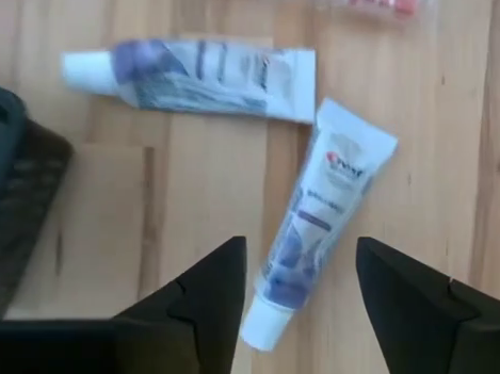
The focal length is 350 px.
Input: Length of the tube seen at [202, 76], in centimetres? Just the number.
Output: 10.0
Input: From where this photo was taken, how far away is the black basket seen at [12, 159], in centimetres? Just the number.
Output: 9.9
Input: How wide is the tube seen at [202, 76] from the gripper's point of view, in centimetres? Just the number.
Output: 2.7
